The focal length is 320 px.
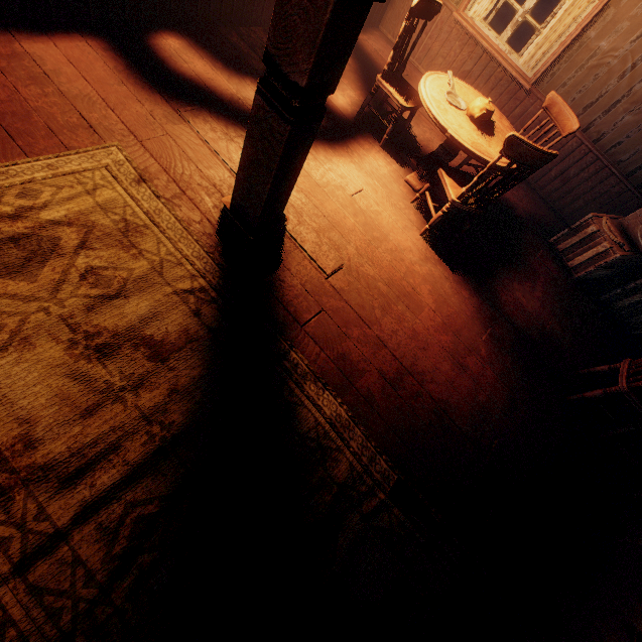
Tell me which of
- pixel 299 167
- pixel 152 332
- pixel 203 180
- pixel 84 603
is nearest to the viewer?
pixel 84 603

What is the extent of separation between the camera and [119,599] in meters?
1.43

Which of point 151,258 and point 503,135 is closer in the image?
point 151,258

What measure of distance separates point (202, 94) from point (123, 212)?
1675 mm

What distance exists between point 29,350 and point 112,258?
695mm

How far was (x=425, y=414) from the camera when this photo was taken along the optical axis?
2550mm

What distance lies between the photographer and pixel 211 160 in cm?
279

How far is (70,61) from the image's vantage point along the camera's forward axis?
2.63 m

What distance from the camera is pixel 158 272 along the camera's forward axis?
2.14 m

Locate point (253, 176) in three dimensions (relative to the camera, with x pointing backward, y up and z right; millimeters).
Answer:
(-2094, 932, -434)

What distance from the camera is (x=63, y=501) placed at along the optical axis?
1.49m

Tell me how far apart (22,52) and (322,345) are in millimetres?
3211

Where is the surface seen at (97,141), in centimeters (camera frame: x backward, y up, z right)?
(-242, 134, -167)

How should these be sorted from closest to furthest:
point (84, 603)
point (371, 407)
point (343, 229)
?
point (84, 603), point (371, 407), point (343, 229)

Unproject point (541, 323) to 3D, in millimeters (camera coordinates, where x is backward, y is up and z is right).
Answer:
(-3746, -27, 2575)

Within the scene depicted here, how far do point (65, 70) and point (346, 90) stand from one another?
10.0ft

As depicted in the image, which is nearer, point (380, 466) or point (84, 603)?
point (84, 603)

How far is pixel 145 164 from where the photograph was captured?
2.50 metres

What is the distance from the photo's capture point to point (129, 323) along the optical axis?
194 cm

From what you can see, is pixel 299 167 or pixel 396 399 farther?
pixel 396 399

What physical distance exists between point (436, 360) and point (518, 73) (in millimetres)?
4740

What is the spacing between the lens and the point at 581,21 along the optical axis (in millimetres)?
4085

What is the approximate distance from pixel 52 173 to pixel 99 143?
46 cm
